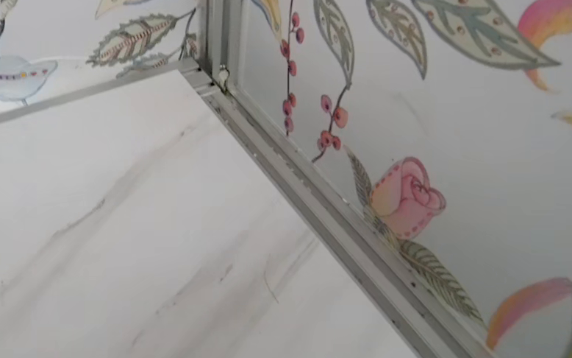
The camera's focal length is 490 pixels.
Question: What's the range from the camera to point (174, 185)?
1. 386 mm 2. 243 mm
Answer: 1

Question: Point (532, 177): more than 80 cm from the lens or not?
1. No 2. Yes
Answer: 1

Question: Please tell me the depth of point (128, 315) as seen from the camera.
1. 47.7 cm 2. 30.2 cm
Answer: 2

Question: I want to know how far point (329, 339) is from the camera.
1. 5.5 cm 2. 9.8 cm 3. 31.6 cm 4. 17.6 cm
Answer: 3

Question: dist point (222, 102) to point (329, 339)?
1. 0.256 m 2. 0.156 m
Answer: 1

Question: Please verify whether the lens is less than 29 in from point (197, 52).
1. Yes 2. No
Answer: 1

